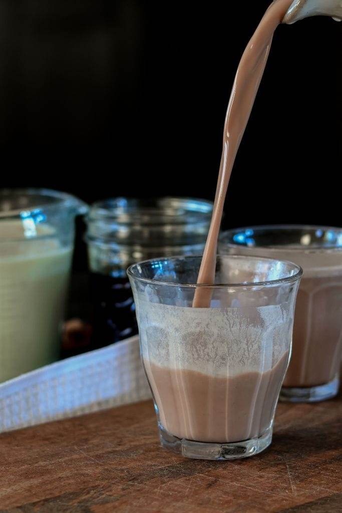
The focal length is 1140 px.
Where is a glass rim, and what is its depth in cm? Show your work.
Location: (217, 285)
Edges: (126, 271), (301, 274)
Span in the image = sqrt((301 - 126)^2 + (274 - 271)^2) = 175 px
Physical span ≈ 8.4 cm
Distance = focal length * physical span / span in the image = 1140 * 8.4 / 175 = 54.7 cm
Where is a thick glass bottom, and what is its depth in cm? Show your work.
Location: (214, 447)
Edges: (161, 444), (266, 447)
Span in the image = sqrt((266 - 161)^2 + (447 - 444)^2) = 105 px
Physical span ≈ 5.2 cm
Distance = focal length * physical span / span in the image = 1140 * 5.2 / 105 = 56.5 cm
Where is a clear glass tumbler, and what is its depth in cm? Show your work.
Location: (215, 350)
Edges: (215, 458), (217, 258)
Span in the image = sqrt((217 - 215)^2 + (458 - 258)^2) = 200 px
Physical span ≈ 9.8 cm
Distance = focal length * physical span / span in the image = 1140 * 9.8 / 200 = 55.9 cm
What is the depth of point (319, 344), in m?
0.646
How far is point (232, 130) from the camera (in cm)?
57.6
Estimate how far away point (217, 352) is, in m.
0.545
